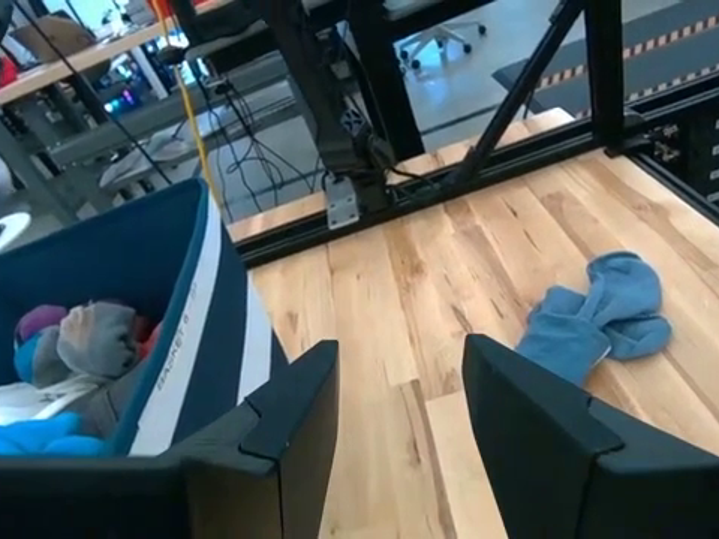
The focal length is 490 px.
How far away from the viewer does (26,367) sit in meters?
0.38

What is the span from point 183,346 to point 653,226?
544 millimetres

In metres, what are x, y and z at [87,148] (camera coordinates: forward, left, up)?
(2.350, 1.316, 0.583)

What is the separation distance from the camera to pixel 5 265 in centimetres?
47.0

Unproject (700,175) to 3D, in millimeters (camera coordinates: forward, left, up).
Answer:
(761, -543, 149)

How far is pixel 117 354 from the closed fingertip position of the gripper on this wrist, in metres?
0.35

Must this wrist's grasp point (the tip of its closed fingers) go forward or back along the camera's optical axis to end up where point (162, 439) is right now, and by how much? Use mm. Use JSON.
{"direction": "forward", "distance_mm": 132}

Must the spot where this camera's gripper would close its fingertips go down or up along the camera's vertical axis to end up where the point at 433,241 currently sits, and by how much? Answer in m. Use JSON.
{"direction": "up", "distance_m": 0.060}

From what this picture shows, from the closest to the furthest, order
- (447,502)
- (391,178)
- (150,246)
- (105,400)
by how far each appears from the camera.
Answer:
(105,400) → (447,502) → (150,246) → (391,178)

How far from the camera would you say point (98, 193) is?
258.2cm

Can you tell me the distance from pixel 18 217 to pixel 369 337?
1.78 metres

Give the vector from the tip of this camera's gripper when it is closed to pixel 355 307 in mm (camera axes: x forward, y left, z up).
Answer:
(536, 16, -31)

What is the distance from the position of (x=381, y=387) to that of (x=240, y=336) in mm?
191

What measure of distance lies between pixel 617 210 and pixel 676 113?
0.749 ft

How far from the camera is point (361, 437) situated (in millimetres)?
483

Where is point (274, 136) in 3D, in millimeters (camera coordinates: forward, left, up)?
(3015, 524, 820)

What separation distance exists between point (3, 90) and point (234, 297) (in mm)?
2548

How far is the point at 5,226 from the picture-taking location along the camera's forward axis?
177.1 cm

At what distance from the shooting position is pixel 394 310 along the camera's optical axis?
0.61 m

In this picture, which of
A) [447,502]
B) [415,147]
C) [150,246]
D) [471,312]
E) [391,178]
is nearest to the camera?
[447,502]

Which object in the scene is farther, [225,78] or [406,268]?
[225,78]

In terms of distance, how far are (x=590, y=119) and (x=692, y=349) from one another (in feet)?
1.47

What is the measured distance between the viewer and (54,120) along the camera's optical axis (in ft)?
8.29

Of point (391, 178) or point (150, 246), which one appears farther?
point (391, 178)

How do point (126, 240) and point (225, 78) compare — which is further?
point (225, 78)

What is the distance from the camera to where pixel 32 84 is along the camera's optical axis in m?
2.26

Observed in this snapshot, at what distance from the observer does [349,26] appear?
3.612 feet
